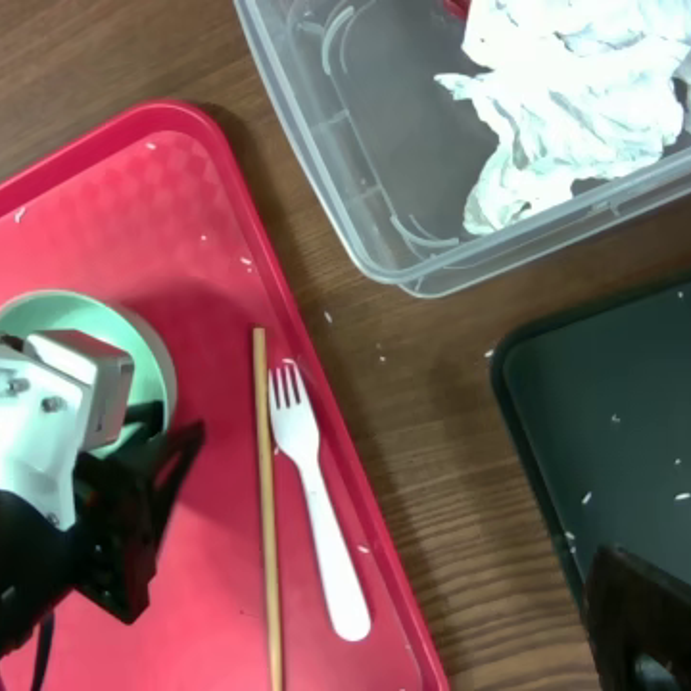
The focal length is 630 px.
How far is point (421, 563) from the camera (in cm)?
34.7
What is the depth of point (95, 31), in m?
0.395
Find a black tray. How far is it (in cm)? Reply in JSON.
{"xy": [611, 371], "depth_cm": 32.0}
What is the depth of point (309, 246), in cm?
36.1
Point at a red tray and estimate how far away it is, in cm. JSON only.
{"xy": [139, 231], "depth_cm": 38.4}
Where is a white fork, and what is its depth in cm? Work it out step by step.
Position in the image: (296, 430)
Edges: (277, 369), (360, 640)
Apparent size = sqrt((360 - 277)^2 + (640 - 369)^2) = 283 px
Actual size: about 16.0 cm
Depth = focal length * actual size / apparent size = 630 * 16.0 / 283 = 35.6 cm
